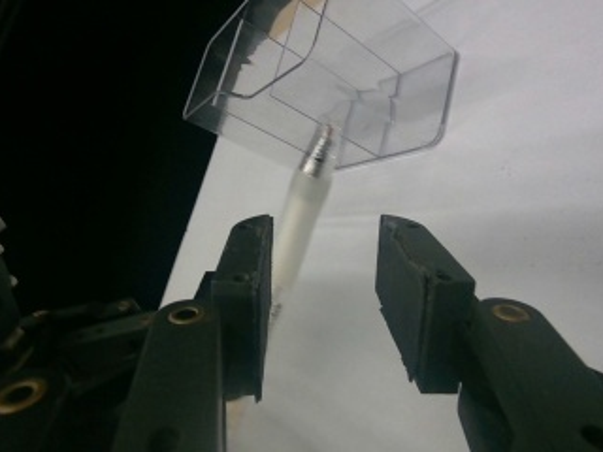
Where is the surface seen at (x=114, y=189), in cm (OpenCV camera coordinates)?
(-48.2, -9.5, 103.6)

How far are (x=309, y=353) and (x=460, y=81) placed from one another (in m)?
0.173

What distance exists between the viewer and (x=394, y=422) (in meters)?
0.182

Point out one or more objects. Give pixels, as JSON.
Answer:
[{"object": "clear divided box", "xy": [334, 80]}]

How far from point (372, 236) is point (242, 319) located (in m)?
0.170

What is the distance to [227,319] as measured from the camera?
72 mm

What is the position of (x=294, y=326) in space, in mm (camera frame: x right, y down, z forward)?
(-4, 65, 266)

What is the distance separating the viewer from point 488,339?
6.7 centimetres

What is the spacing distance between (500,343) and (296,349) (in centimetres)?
20.4

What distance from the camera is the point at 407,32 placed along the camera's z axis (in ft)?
0.682

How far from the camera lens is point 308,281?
27.0 centimetres

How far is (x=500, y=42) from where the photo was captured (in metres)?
0.202

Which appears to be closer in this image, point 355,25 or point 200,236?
point 355,25

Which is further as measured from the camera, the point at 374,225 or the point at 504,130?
the point at 374,225

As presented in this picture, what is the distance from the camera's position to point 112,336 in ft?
0.578

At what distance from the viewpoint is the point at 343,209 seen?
264 millimetres

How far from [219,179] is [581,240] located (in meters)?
0.389

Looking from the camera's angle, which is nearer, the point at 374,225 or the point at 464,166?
the point at 464,166
